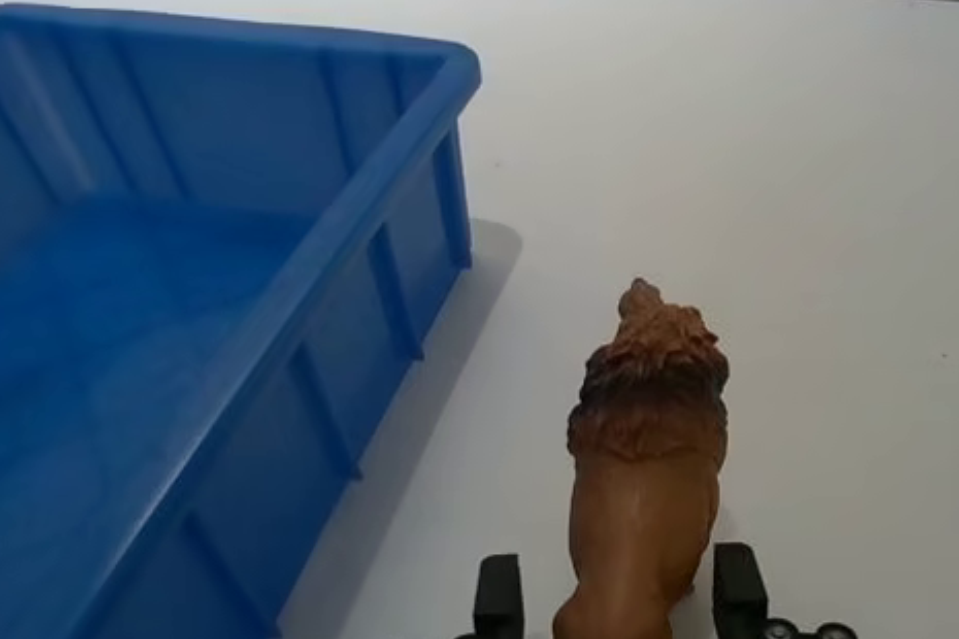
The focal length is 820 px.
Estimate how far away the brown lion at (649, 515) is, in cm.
16.5
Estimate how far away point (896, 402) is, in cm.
25.1
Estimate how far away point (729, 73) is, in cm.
39.5
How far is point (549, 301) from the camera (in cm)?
28.2
